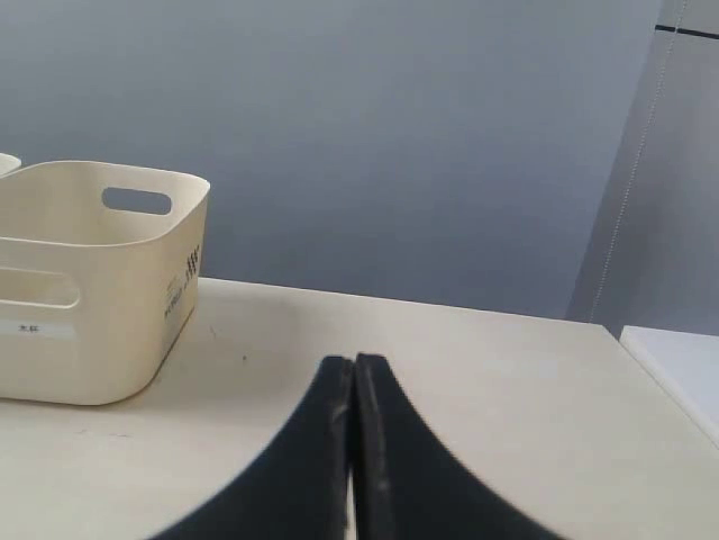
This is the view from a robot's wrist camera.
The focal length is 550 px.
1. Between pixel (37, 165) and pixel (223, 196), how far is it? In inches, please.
14.0 in
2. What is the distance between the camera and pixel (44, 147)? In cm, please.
87.4 cm
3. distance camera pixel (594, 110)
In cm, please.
85.6 cm
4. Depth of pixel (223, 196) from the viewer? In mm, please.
898 mm
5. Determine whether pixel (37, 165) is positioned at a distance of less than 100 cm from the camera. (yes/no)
yes
